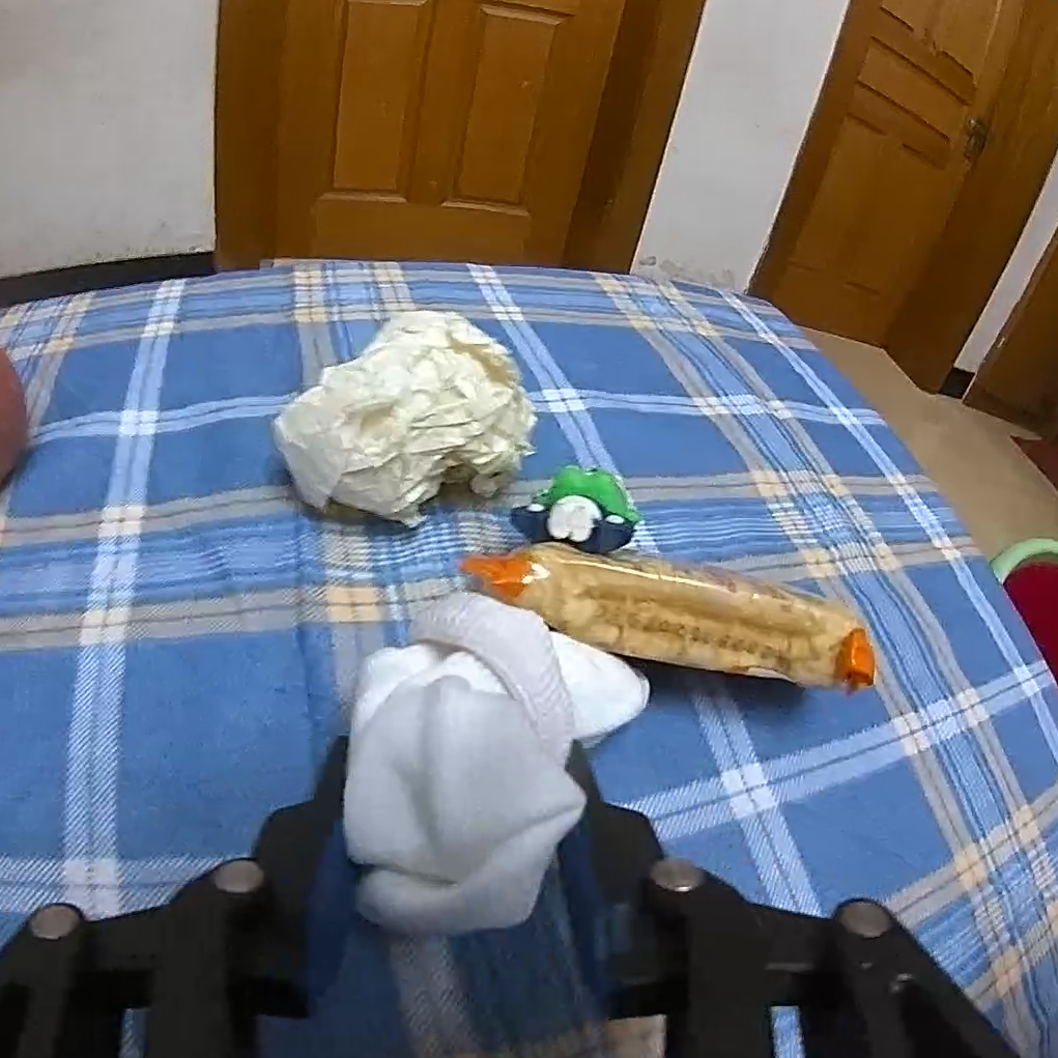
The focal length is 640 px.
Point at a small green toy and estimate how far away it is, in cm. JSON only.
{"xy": [585, 509], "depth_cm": 15.3}
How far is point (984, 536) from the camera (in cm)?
125.0
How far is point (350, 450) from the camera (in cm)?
15.1
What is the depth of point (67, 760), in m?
0.121
